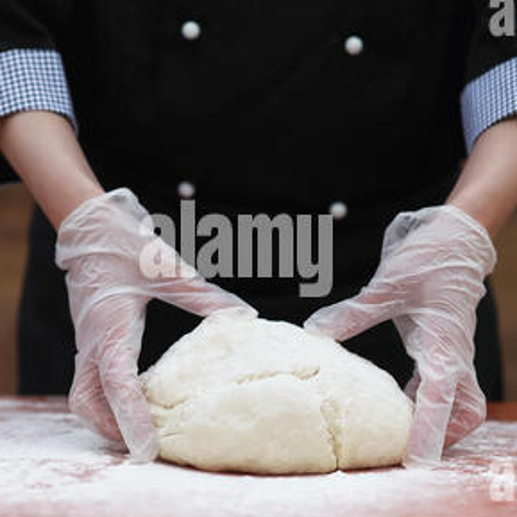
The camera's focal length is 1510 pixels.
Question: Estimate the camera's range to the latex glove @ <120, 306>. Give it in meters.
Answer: 1.13

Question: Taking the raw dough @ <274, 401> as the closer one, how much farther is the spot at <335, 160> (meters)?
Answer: 0.26

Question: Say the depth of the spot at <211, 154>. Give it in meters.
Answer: 1.32

